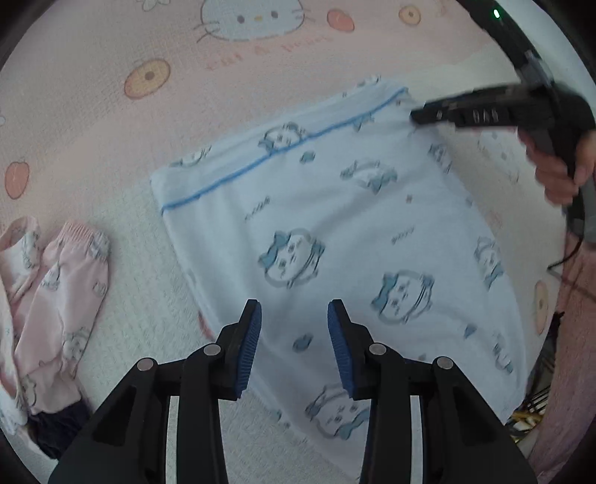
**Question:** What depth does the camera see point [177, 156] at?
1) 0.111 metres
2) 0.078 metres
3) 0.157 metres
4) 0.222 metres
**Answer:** 3

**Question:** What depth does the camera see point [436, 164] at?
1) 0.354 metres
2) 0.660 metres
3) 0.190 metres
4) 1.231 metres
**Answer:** 3

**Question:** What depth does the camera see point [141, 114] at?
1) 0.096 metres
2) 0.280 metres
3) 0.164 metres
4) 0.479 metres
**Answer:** 3

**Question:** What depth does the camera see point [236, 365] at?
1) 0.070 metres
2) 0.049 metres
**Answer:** 1

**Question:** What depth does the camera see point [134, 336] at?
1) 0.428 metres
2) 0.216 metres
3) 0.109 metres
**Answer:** 3

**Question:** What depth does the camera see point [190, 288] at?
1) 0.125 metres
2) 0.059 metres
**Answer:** 1

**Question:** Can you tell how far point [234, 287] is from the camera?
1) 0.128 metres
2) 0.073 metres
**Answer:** 1

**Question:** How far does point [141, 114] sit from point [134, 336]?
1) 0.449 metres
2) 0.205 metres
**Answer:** 2

